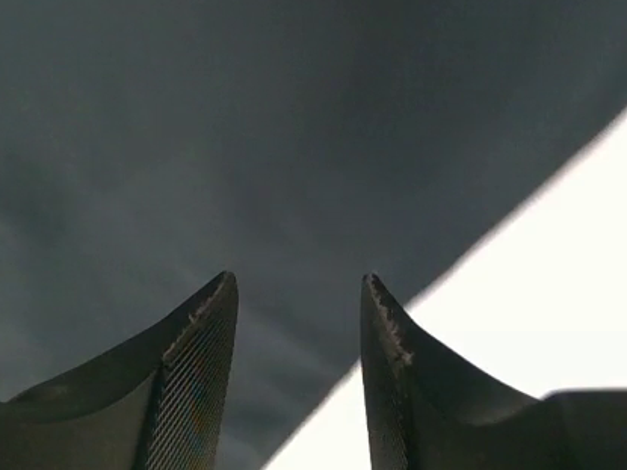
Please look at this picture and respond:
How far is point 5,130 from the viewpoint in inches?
9.41

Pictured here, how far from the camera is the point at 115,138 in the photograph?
241 millimetres

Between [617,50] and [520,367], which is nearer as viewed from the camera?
[617,50]

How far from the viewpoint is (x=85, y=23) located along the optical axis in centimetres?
22.1

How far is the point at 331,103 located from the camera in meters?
0.235

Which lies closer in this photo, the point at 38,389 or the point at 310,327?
the point at 38,389

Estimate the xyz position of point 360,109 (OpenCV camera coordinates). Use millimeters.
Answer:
(19, -50, 236)

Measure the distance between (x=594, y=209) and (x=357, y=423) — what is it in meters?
0.159

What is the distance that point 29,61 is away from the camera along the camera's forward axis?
22.7 cm

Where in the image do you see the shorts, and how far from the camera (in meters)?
(215,74), 0.230 meters

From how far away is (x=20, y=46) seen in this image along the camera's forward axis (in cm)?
22.4

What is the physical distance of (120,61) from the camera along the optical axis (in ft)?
0.745

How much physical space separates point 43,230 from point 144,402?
0.693ft

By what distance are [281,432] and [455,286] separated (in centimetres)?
12.2

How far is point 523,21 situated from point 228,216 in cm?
14.2

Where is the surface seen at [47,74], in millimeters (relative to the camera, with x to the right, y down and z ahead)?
(-104, -62, 229)

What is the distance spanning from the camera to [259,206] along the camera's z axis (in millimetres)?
255

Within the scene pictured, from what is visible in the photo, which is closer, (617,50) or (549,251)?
(617,50)
